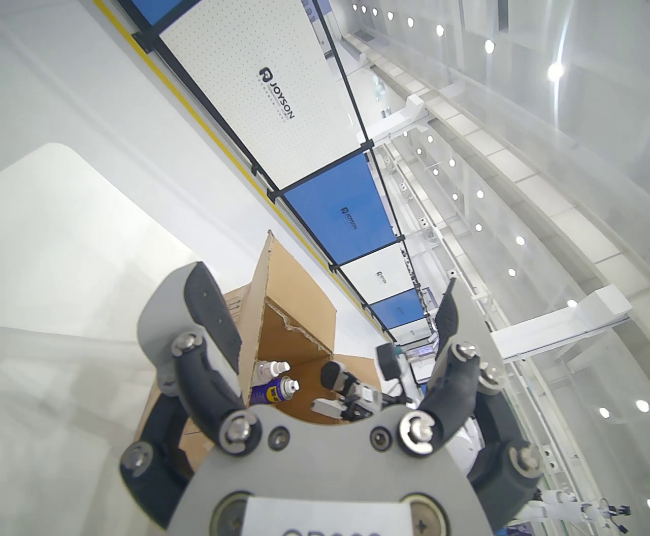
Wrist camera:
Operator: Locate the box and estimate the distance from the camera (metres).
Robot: [285, 325], 0.5 meters
